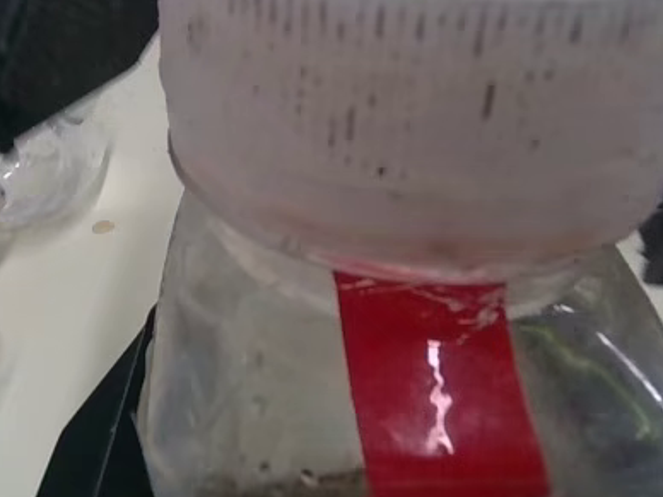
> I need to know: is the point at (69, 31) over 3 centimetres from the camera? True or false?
True
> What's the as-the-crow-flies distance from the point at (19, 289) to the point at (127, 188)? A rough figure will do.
Roughly 8 centimetres
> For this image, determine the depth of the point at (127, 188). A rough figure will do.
Roughly 33 centimetres
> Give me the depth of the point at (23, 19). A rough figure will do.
Roughly 6 centimetres
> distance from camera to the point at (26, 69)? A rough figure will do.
Roughly 6 centimetres
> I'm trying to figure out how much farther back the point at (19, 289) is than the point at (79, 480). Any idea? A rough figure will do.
Roughly 21 centimetres
